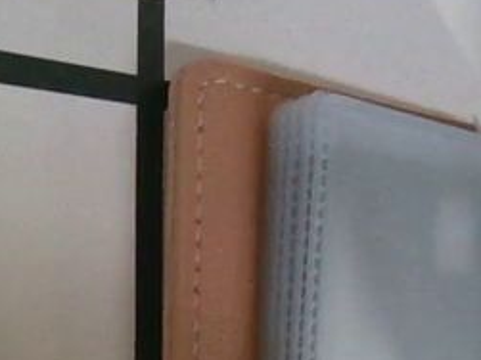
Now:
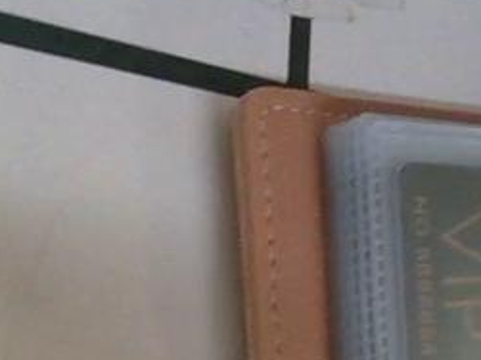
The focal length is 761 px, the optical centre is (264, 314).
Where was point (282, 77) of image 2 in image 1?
[131, 67]
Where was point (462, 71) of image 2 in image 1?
[351, 49]
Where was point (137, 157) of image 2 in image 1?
out of view
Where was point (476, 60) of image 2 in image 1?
[367, 36]
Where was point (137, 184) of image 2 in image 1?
out of view
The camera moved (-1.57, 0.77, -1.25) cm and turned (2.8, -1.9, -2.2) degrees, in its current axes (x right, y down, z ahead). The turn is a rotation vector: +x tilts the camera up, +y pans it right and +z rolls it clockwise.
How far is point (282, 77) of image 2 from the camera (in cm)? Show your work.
Same point in image 1: (131, 67)
Lens distortion: small
Without the rotation = (131, 67) rotated by (-2.8, 1.9, 2.2) degrees = (167, 104)
Shift in x = 167 - 282 = -115 px
Pixels from centre = 167 - 264 = -97 px
Depth = (focal length × move right - pixels from centre × move ahead) / shift = (761 × (-1.57) - (-97) × (-1.25)) / (-115) = (-1194.77 - 121.25) / (-115) = -1316.02 / (-115) = 11.4 cm
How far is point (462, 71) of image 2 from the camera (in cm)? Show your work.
Same point in image 1: (351, 49)
Lens distortion: small
Without the rotation = (351, 49) rotated by (-2.8, 1.9, 2.2) degrees = (384, 93)
Shift in x = 384 - 462 = -78 px
Pixels from centre = 384 - 264 = 120 px
Depth = (focal length × move right - pixels from centre × move ahead) / shift = (761 × (-1.57) - 120 × (-1.25)) / (-78) = (-1194.77 - (-150)) / (-78) = -1044.77 / (-78) = 13.4 cm
